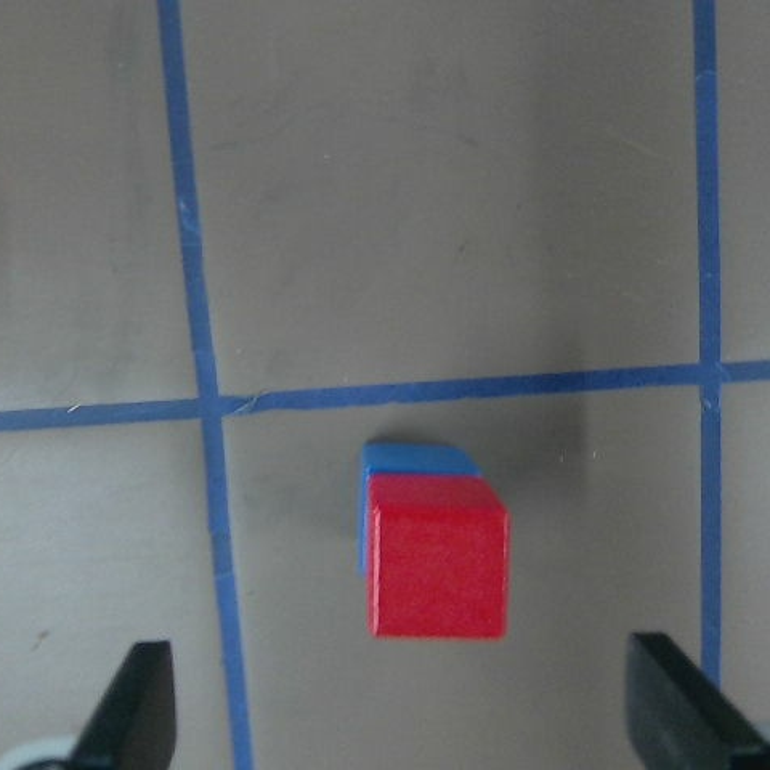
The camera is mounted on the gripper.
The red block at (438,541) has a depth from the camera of 262 millimeters.
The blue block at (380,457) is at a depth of 327 millimeters.
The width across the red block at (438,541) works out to 48 millimeters.
